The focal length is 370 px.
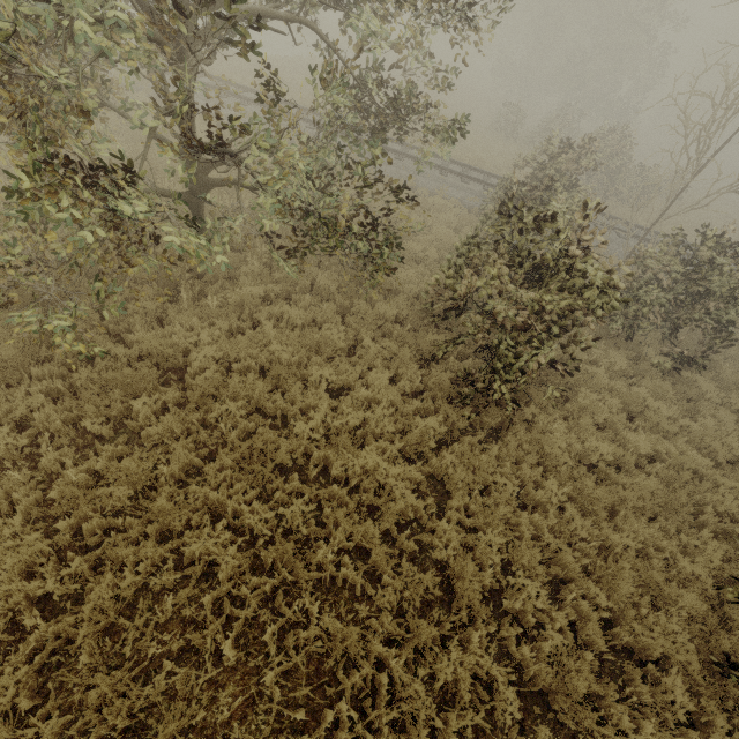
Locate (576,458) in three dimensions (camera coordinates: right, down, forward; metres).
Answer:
(3.93, 1.70, 7.01)

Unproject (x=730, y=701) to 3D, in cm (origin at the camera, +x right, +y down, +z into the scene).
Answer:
(447, 412, 458)

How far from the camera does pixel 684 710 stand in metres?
4.43

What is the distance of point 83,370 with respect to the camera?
573cm

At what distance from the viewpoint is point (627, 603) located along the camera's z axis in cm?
536

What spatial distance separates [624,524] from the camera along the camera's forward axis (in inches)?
252

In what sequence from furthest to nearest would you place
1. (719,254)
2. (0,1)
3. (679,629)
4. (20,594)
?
(719,254), (679,629), (20,594), (0,1)

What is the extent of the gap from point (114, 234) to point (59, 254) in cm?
172

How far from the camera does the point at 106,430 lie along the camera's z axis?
17.7 feet

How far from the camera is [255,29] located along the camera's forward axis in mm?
4078

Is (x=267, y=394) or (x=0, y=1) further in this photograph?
(x=267, y=394)

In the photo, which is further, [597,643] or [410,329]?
[410,329]

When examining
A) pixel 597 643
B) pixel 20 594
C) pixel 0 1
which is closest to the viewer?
pixel 0 1

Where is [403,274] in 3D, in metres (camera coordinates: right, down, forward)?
(0.89, -2.48, 9.63)

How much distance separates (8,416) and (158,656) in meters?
3.98

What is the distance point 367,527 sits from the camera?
5312 millimetres

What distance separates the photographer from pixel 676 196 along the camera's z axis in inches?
456

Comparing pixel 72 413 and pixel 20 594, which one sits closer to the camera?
pixel 20 594

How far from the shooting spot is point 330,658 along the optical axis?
437 centimetres

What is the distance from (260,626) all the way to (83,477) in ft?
9.61

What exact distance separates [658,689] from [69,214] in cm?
908
